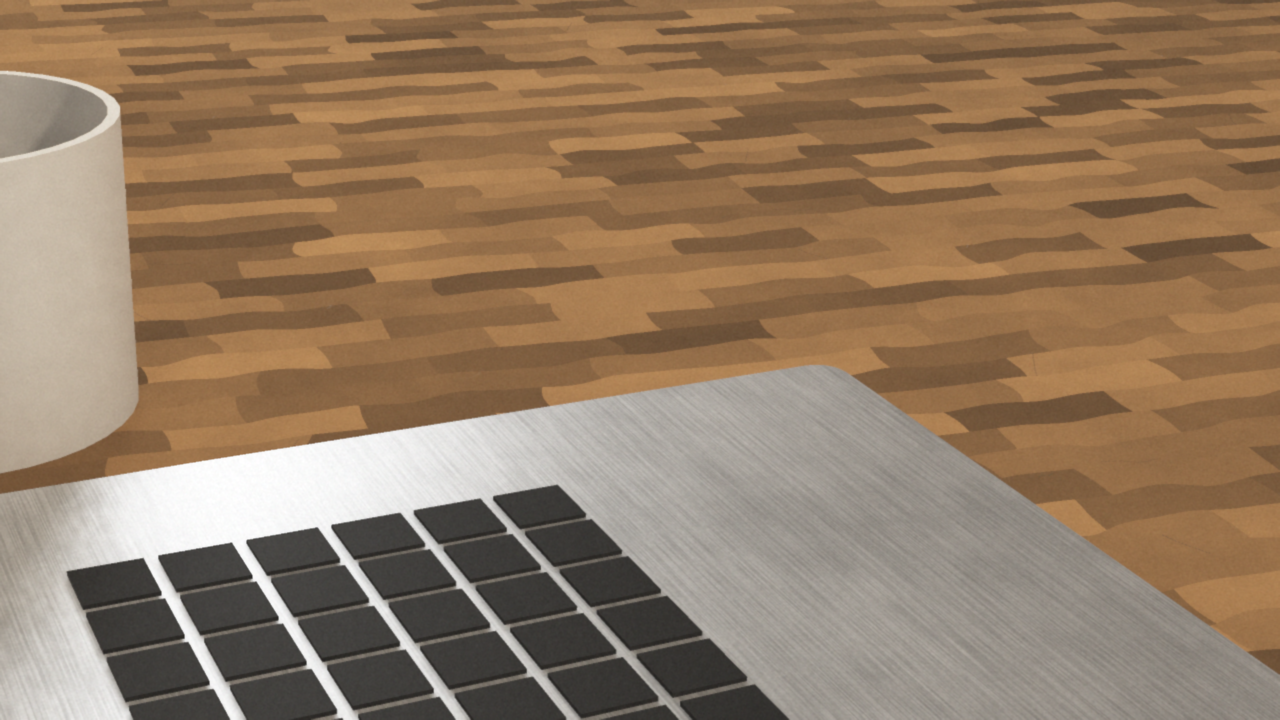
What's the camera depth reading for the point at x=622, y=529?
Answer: 461 mm, roughly.
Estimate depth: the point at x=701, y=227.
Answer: I'd estimate 694 mm.
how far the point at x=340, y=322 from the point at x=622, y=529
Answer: Estimated: 173 mm.
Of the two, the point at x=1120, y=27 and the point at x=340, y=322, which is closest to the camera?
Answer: The point at x=340, y=322 is the nearer one.
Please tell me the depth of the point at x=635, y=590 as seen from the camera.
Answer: That's 433 mm.
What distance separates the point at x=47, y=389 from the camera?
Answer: About 506 mm from the camera.
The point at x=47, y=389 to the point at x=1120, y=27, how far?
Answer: They're about 630 mm apart.
